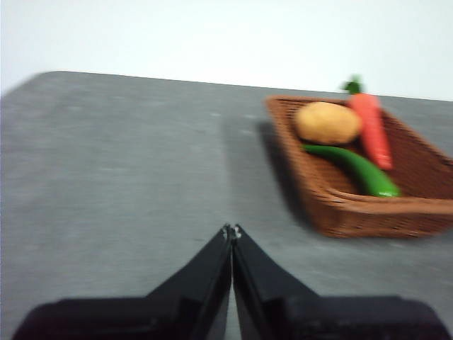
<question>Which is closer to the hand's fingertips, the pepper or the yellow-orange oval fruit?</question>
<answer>The pepper.</answer>
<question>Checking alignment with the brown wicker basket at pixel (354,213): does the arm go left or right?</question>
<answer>Right.</answer>
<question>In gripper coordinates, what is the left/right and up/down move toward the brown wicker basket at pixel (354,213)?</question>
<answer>4.2 inches to the right and 2.4 inches down.</answer>
